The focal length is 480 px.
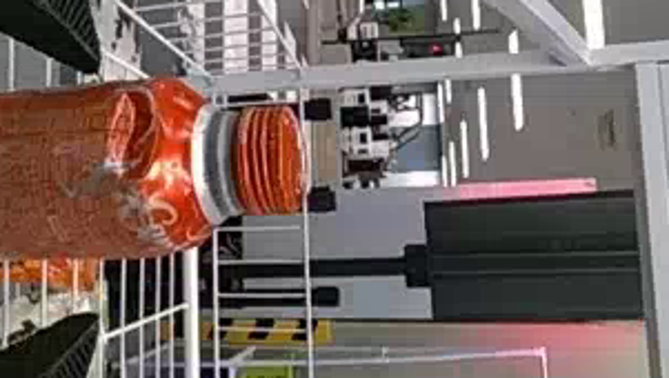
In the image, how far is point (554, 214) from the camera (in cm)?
132.2

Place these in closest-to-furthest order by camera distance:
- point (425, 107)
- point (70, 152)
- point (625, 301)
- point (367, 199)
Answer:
point (70, 152), point (625, 301), point (367, 199), point (425, 107)

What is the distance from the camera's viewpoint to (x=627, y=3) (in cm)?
347.2

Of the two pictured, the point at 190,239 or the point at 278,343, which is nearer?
the point at 190,239

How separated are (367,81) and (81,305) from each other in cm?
31.1

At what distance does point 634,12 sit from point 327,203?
299.3 cm

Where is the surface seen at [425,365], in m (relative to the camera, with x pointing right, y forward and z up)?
(0.360, 1.962, -0.709)

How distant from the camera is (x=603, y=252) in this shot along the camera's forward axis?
1287 millimetres

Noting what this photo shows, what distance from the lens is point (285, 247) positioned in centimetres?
199.9

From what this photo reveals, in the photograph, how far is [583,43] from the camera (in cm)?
35.4

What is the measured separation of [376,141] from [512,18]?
29.839ft

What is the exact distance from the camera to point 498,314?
1.312 metres

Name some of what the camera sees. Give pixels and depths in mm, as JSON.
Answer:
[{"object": "orange bottle", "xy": [76, 170], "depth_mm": 144}]

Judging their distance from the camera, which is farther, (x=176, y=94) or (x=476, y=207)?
(x=476, y=207)

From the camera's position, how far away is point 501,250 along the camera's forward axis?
1.325m

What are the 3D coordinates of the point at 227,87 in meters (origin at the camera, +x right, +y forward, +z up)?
(-0.091, 0.402, 0.086)

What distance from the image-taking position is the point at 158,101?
0.154 metres

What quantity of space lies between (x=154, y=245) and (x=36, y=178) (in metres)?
0.043
